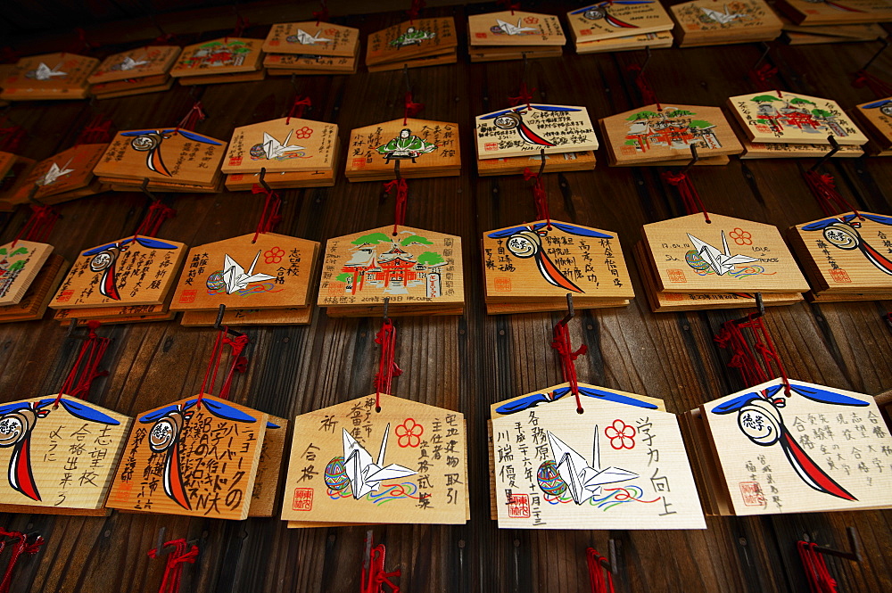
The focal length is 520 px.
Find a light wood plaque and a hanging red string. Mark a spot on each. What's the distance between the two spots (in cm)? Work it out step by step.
Light wood plaque: at (722, 256), depth ≈ 43.0 cm
Hanging red string: at (568, 358), depth ≈ 40.6 cm
Offset across the image ≈ 15.6 cm
Depth offset = 43.0 − 40.6 = 2.4 cm
Distance = √(offset across the image² + depth offset²) = √(15.6² + 2.4²) = 15.8 cm
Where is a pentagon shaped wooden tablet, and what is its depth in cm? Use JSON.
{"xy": [587, 469], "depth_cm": 35.2}
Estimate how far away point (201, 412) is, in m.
0.398
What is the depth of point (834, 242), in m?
0.439
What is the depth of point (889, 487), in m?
0.347
